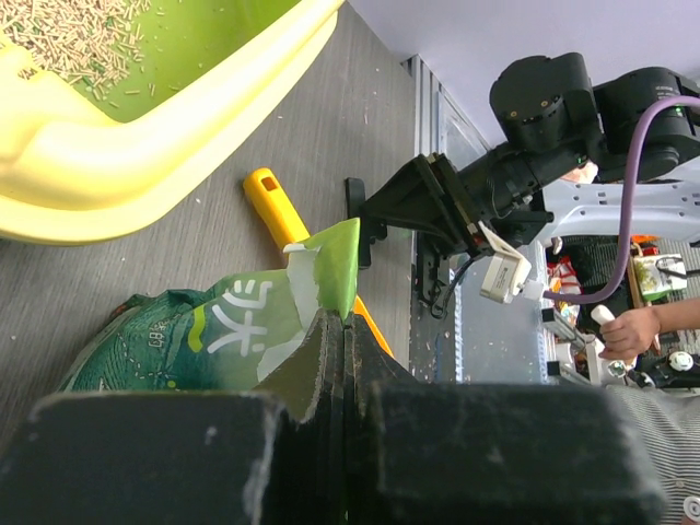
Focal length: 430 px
[request] Ignoring left and right, is the litter box seen at (93, 170) up or down from the green pouch seen at (220, 338) in the picture?
[reply] Up.
[request] Getting the litter box seen at (93, 170) to the green pouch seen at (220, 338) means moving it which way on screen, right or left?
[reply] Right.
